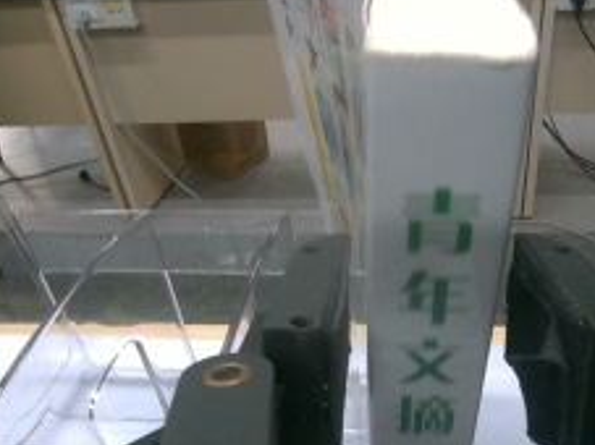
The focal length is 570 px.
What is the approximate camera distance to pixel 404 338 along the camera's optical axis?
2.88 inches

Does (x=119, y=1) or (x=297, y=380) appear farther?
(x=119, y=1)

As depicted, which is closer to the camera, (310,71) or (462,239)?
(462,239)

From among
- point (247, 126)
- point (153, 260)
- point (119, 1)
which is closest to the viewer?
point (153, 260)

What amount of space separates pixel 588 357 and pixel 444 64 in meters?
0.04

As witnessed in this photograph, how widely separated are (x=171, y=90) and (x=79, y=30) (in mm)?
250

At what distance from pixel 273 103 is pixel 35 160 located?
123.3cm

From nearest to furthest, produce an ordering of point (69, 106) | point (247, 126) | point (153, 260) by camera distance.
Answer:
1. point (153, 260)
2. point (69, 106)
3. point (247, 126)

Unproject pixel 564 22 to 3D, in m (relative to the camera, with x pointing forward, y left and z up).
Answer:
(1.263, -0.622, 0.468)

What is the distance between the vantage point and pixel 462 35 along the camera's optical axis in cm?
4.5

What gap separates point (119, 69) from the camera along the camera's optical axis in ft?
5.15

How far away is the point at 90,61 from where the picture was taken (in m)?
1.57

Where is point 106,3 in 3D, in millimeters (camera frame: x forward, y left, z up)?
(1458, 449, 523)

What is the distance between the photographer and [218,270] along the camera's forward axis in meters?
0.32

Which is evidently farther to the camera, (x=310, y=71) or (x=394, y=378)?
(x=310, y=71)

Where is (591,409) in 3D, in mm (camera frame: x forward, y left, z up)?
(68, -38, -24)

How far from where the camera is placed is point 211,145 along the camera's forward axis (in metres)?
1.97

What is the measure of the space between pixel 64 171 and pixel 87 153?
4.76 inches

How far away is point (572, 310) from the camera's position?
7.2cm

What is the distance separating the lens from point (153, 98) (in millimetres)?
1604

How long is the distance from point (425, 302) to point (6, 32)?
1.74 meters

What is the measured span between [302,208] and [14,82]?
0.84 metres

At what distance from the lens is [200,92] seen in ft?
5.13
